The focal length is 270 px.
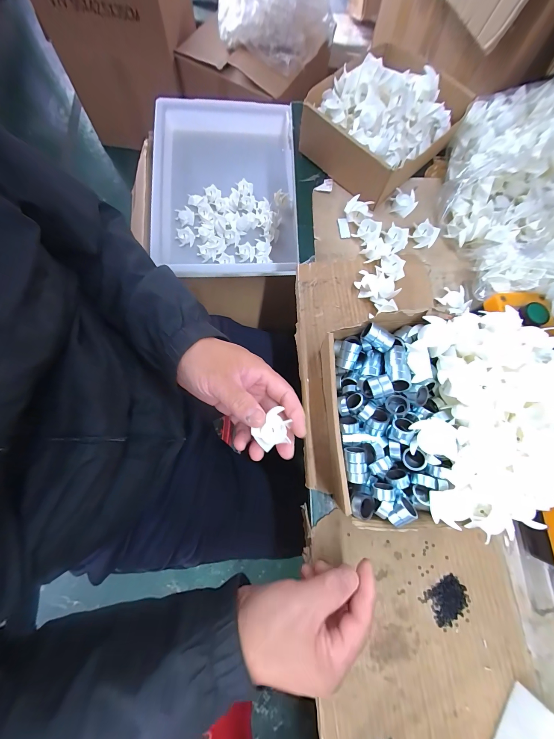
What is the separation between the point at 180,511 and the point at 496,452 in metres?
0.397

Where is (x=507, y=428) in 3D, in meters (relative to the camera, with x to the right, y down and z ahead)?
(0.205, 0.053, 0.240)

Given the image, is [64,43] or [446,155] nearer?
[446,155]

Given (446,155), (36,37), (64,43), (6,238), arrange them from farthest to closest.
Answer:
(36,37) > (64,43) > (446,155) > (6,238)

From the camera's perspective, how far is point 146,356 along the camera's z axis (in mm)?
302

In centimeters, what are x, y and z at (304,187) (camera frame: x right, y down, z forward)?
(4.5, -30.2, 44.7)

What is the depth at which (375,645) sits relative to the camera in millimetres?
290

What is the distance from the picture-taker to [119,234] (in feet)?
1.057

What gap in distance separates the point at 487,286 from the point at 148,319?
16.68 inches

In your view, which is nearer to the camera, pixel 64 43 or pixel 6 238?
pixel 6 238

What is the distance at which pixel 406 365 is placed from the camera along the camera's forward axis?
27.8 centimetres

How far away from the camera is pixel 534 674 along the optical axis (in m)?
0.284

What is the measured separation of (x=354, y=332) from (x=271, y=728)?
1229 mm

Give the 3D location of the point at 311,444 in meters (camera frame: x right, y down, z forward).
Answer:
(0.044, 0.096, 0.343)

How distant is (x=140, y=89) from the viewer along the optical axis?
1070 millimetres

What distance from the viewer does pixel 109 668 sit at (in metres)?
0.218

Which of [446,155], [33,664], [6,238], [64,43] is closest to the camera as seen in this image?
[6,238]

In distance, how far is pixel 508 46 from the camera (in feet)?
1.366

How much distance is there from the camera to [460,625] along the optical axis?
0.296 meters

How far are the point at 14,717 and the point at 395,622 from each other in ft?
1.120

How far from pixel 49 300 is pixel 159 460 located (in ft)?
0.770

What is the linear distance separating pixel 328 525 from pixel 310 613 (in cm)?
10.6

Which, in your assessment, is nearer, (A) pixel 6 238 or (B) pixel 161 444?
(A) pixel 6 238
